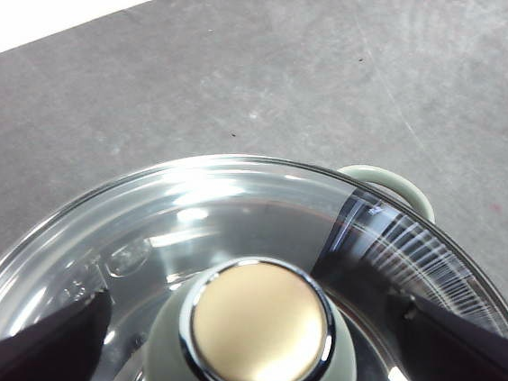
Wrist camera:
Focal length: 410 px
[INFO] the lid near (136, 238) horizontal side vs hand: Left.
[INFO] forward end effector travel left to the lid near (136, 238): 7.8cm.
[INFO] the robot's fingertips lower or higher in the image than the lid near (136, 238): Lower.
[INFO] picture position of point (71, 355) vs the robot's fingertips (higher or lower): Lower.
